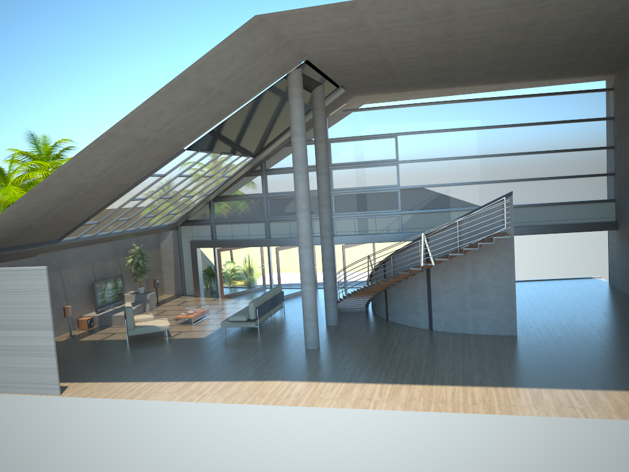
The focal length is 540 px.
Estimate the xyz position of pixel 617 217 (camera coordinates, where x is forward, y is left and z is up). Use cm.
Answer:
(1834, -1018, 63)

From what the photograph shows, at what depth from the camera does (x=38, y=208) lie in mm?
12322

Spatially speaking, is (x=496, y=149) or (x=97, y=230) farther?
(x=496, y=149)

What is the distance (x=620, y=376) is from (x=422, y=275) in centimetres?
542

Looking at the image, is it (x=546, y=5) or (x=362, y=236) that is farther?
(x=362, y=236)

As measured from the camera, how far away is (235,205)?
21.0 meters

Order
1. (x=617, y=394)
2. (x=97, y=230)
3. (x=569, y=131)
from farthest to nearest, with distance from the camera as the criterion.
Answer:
(x=569, y=131) → (x=97, y=230) → (x=617, y=394)

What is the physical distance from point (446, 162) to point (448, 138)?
32.3 inches

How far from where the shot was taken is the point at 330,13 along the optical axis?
9.81 metres

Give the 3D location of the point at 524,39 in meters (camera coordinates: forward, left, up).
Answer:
(12.57, -4.85, 4.53)

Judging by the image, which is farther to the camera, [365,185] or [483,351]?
[365,185]

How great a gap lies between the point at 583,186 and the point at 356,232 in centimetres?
789

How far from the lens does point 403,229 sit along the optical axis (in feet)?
63.2

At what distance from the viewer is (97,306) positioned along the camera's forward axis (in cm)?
1803

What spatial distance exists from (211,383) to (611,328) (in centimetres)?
1002

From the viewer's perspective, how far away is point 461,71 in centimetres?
1579

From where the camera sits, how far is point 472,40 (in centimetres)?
1232

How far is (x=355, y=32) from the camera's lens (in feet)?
36.4

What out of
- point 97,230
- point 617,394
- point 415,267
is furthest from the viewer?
point 97,230

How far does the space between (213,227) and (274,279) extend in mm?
4605

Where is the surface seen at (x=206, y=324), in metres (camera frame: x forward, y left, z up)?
(17.05, 3.39, -2.78)

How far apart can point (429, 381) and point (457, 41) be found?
7.53 meters

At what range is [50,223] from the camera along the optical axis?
13.7 metres
